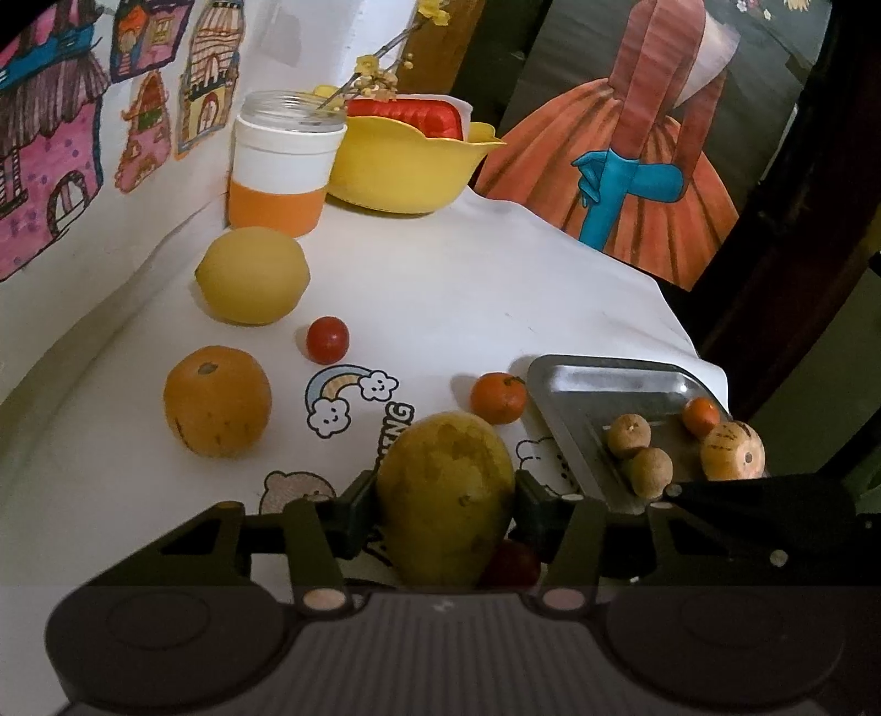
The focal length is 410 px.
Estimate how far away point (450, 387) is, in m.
0.23
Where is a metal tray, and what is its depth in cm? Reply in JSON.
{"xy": [579, 394], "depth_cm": 26.8}
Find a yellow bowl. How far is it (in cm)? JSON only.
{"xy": [386, 167], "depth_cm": 31.2}
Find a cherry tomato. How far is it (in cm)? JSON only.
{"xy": [328, 334], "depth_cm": 20.5}
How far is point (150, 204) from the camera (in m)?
0.16
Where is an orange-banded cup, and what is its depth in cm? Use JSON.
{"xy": [289, 140], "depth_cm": 22.4}
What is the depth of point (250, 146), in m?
0.22
